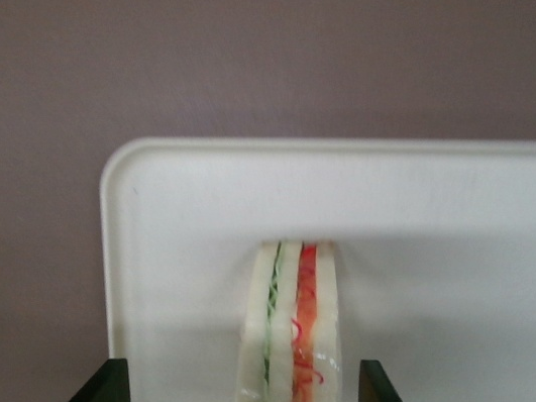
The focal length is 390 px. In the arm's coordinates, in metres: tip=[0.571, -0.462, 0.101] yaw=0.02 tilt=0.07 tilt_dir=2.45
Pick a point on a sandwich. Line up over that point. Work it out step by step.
Sandwich: at (289, 356)
Where the gripper would land: (252, 345)
Gap right in the image ≈ 0.018 m
Gap up in the image ≈ -0.003 m
Image right, in the arm's axes = (cos(yaw), sin(yaw)) = (cos(0.02), sin(0.02)) = (1.000, 0.020)
Image up, in the arm's axes = (-sin(yaw), cos(yaw)) = (-0.020, 1.000)
Move = gap right × image right + gap up × image up = 0.018 × (1.000, 0.020) + (-0.003) × (-0.020, 1.000) = (0.018, -0.003) m
New position = tip + move = (0.571, -0.462) + (0.018, -0.003) = (0.589, -0.465) m
Distance to move = √(0.018² + (-0.003)²) = 0.018 m
Already lined up (within 0.02 m)? 0.018 < 0.02, so yes
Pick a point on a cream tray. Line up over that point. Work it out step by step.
Cream tray: at (178, 244)
Where the gripper would land: (252, 345)
Gap right in the image ≈ -0.056 m
Gap up in the image ≈ 0.038 m
Image right, in the arm's axes = (cos(yaw), sin(yaw)) = (cos(0.02), sin(0.02)) = (1.000, 0.020)
Image up, in the arm's axes = (-sin(yaw), cos(yaw)) = (-0.020, 1.000)
Move = gap right × image right + gap up × image up = -0.056 × (1.000, 0.020) + 0.038 × (-0.020, 1.000) = (-0.057, 0.037) m
New position = tip + move = (0.571, -0.462) + (-0.057, 0.037) = (0.514, -0.425) m
Distance to move = √((-0.057)² + 0.037²) = 0.068 m
Already lined up (within 0.02 m)? 0.068 ≥ 0.02, so no
